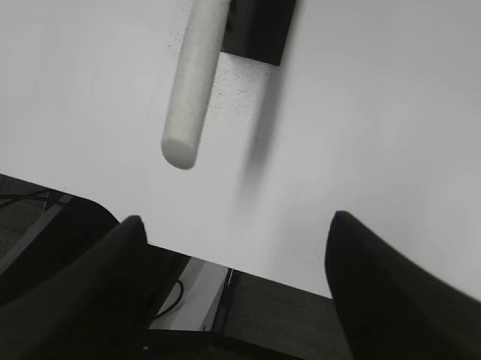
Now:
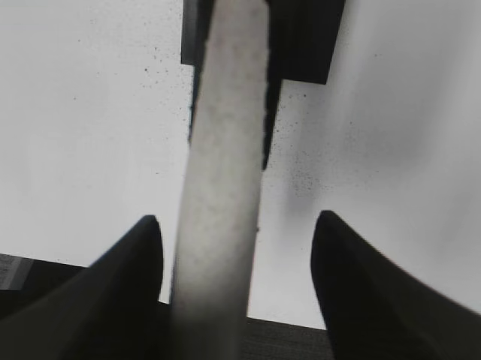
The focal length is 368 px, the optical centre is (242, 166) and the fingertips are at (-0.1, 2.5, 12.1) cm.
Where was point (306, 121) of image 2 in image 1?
[267, 92]
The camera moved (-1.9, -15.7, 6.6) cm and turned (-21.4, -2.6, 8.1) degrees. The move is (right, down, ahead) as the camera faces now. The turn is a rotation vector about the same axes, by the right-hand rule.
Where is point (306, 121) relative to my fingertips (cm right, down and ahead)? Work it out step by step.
Same point in image 1: (267, 92)
Lens distortion: small
With the camera's turn undone = (267, 92) rotated by (21.4, 2.6, -8.1) degrees = (266, -76)
Parallax in y = -76 − 121 = -197 px
Pixels from centre = -76 − 166 = -242 px
Depth = (focal length × move down − pixels from centre × move ahead) / parallax = (368 × (-15.7) − (-242) × 6.6) / (-197) = (-5777.6 − (-1597.2)) / (-197) = -4180.4 / (-197) = 21.2 cm
Right of the camera = (x − centre x) × depth / focal length = (306 − 242) × 21.2 / 368 = 3.7 cm
Down from the camera = (y − centre y) × depth / focal length = (121 − 166) × 21.2 / 368 = -2.6 cm
From the fingertips = (right, down, depth) − fingertips = (3.7, -2.6, 21.2) − (-0.1, 2.5, 12.1) = (3.8, -5.1, 9.1) cm
Between the fingers? no
